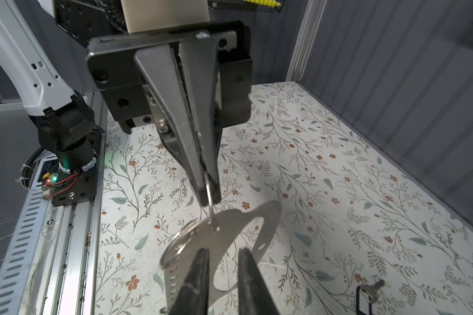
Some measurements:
Query: fingertips to the silver key, forward component along the approach axis only?
A. 0.135 metres B. 1.337 metres C. 0.289 metres D. 0.622 metres
Result: A.
Query: left or right for the silver key
A. left B. right
Result: B.
Query: In the wrist-mounted camera's picture, how far above or below the tool's aim does the silver key appear?
A. 0.264 metres up B. 0.264 metres down
Result: B.
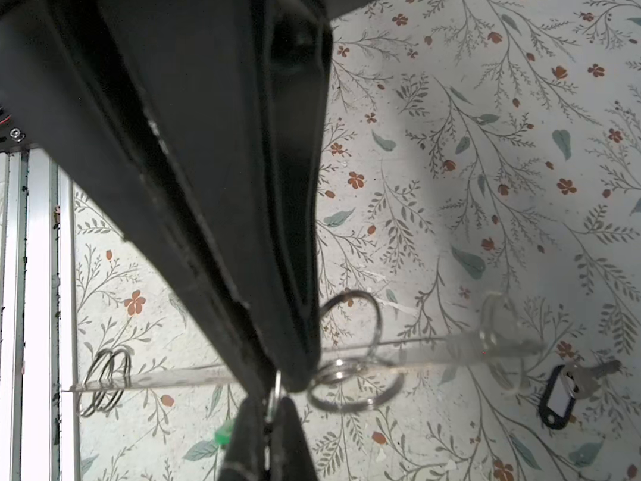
Query: fingertips to the silver key, forward component along the approach axis only?
A. 0.079 metres B. 0.159 metres
Result: B.
Query: left or right for the silver key
A. left B. right
Result: B.
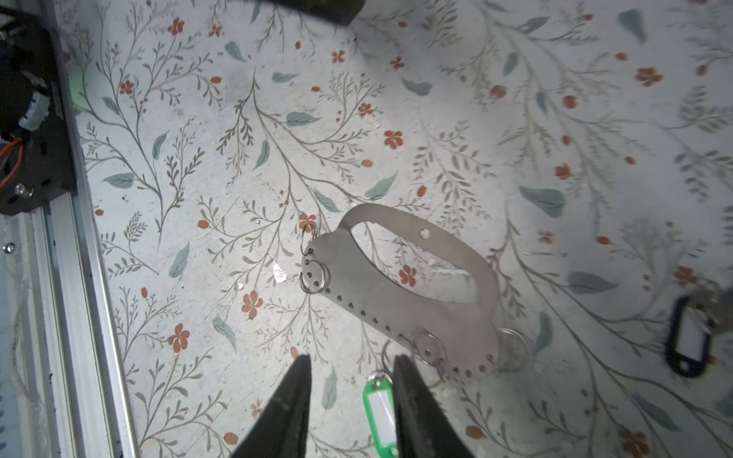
Query: fingertips to the green tag at (x=378, y=390), forward component along the approach axis only?
A. 0.050 metres B. 0.080 metres
Result: A.
Query: left or right for the green tag at (x=378, y=390)
A. left B. right
Result: B.
